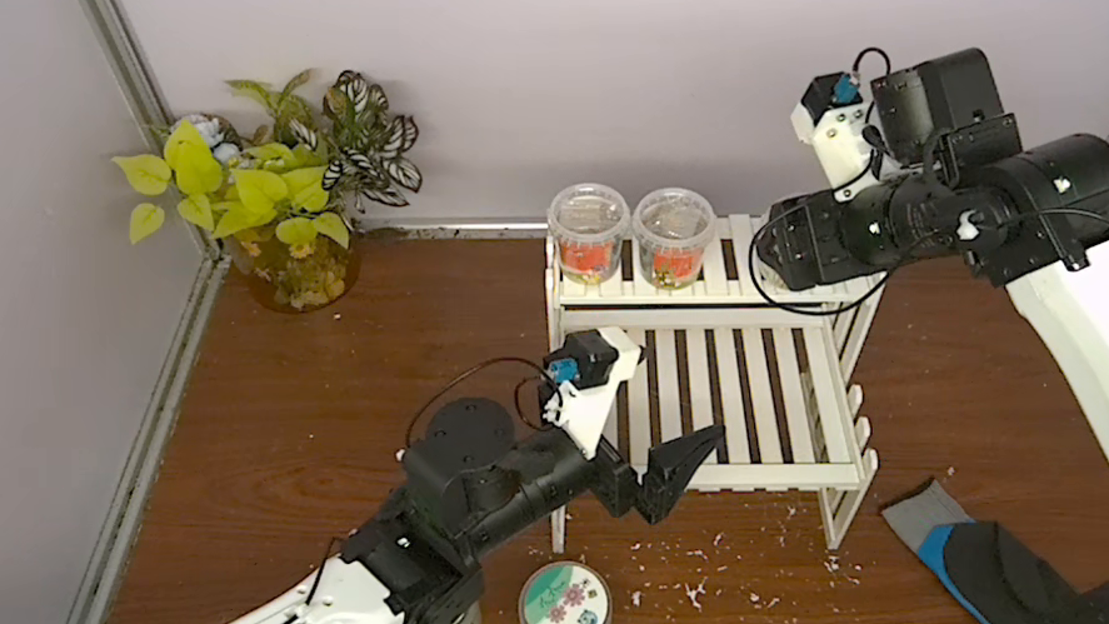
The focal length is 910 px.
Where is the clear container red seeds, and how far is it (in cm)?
(589, 220), 76.8 cm
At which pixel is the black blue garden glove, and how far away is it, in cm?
(982, 557), 92.3 cm
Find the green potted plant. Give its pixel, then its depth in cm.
(284, 193), 97.8 cm
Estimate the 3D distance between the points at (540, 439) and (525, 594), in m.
0.233
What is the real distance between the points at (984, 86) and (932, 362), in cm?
62.6
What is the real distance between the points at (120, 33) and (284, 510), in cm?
56.0
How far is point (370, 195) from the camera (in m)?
1.020
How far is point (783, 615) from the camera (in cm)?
89.7
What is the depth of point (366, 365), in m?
1.110
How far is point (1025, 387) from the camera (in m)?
1.077
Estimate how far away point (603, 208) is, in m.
0.785
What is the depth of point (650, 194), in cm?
78.2
